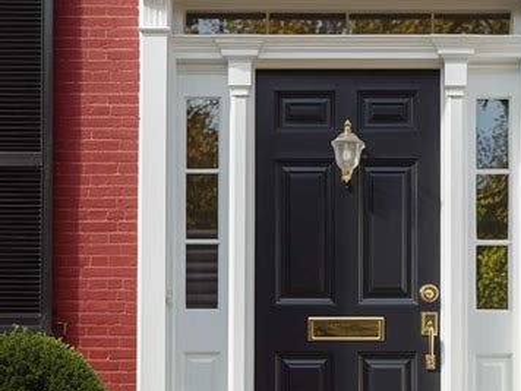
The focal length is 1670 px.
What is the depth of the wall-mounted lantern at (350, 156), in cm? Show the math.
Opposite edges: (347, 120), (348, 184)
Physical size ≈ 33.7 cm
Size in the image = sqrt((348 - 347)^2 + (184 - 120)^2) = 64 px
Depth = focal length * physical size / size in the image = 1670 * 33.7 / 64 = 879.4 cm
